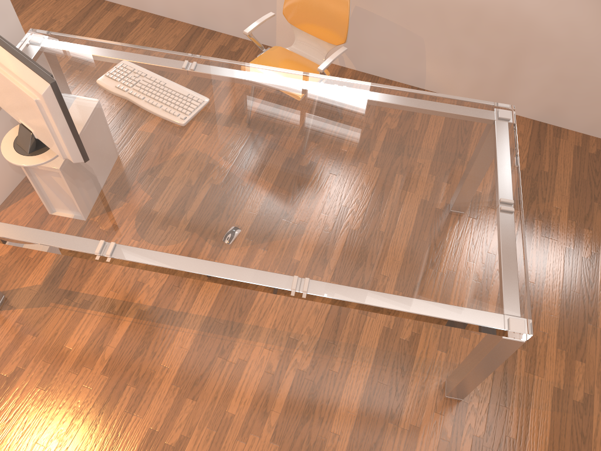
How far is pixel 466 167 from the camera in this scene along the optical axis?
2.07 m

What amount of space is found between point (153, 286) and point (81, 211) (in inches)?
30.0

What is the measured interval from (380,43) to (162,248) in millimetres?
2170

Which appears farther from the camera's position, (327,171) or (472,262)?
(327,171)

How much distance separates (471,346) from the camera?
2445 mm

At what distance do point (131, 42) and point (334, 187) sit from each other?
231 centimetres

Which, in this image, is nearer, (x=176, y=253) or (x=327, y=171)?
(x=176, y=253)

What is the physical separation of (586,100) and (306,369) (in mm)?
2306

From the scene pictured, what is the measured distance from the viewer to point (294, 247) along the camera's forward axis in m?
1.82

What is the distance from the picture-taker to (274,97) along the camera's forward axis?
224 centimetres

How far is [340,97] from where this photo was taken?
2.26 meters

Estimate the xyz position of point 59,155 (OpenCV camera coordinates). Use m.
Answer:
(-0.89, -0.26, 1.92)

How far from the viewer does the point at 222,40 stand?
3618 mm

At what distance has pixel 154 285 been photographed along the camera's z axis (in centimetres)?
254

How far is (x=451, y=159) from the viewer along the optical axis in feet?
6.86

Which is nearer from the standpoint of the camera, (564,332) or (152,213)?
(152,213)

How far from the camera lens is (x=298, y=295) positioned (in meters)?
1.74

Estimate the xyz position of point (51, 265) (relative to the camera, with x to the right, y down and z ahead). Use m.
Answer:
(-1.23, 0.20, 2.57)

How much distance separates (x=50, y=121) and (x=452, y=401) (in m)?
1.96

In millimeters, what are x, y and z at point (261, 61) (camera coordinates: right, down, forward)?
(-211, -887, 2815)

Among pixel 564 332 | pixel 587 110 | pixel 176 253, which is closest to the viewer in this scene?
pixel 176 253

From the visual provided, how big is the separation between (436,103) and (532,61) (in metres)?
1.15

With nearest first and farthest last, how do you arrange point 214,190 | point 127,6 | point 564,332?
1. point 214,190
2. point 564,332
3. point 127,6
